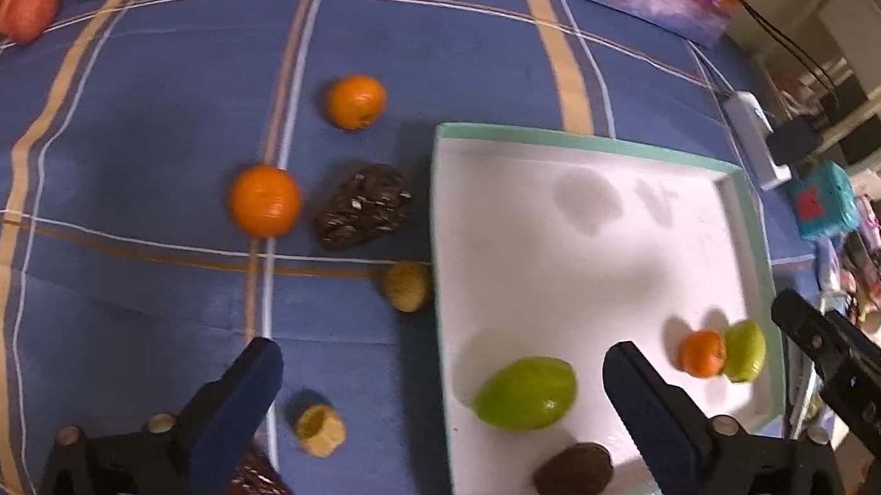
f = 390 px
If the gripper were directly over the small yellow fruit located at (406, 280) but should be over the dark knobbly fruit located at (581, 470), which way should it shift to correct the error, right or left?
=> Right.
If this photo were mirrored top-to-bottom, would the dark knobbly fruit located at (581, 470) appear on the right or left of the small yellow fruit located at (406, 280)?
=> Right.
